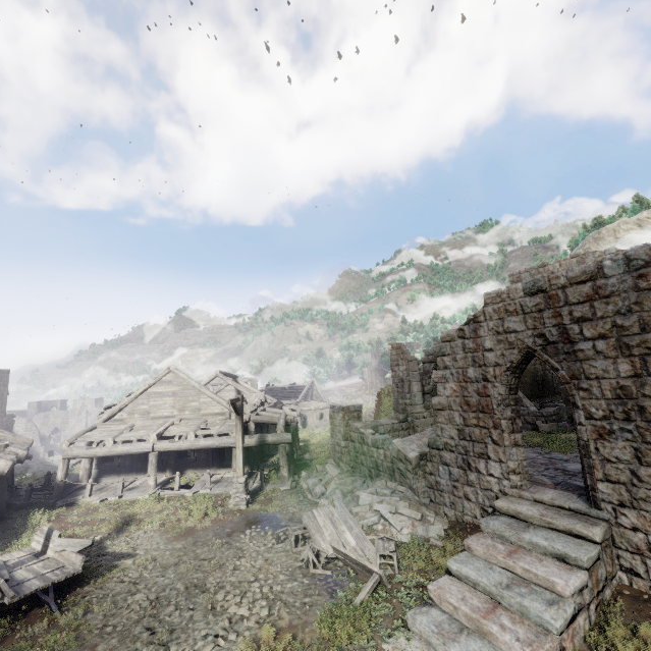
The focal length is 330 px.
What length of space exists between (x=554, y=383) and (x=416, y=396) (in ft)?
49.9

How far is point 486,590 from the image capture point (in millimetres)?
7012

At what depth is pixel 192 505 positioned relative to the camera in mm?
13500

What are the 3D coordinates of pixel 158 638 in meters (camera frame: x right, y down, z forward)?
(-3.64, 6.84, 7.09)

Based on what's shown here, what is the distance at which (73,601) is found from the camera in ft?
27.9

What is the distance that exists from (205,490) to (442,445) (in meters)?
11.6

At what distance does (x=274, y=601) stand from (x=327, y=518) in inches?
121

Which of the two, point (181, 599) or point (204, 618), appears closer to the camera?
point (204, 618)

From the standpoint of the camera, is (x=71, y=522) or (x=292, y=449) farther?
(x=292, y=449)

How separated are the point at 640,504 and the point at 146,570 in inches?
512

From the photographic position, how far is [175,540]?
38.0 ft

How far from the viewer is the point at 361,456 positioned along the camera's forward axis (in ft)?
51.3

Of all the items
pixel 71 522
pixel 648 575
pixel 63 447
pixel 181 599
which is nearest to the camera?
pixel 648 575

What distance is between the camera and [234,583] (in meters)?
8.88

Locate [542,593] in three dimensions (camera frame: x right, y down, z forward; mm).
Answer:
(4388, 5441, 6592)

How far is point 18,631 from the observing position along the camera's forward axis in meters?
7.55

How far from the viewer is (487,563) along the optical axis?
25.2 feet

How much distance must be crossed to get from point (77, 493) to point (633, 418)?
2269cm

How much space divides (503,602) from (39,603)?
1141 cm

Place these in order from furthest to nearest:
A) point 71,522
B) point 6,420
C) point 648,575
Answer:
1. point 6,420
2. point 71,522
3. point 648,575

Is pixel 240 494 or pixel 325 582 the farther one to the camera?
pixel 240 494

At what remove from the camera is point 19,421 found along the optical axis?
163 ft

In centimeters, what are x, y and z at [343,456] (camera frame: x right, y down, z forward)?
(91, 662, 1627)
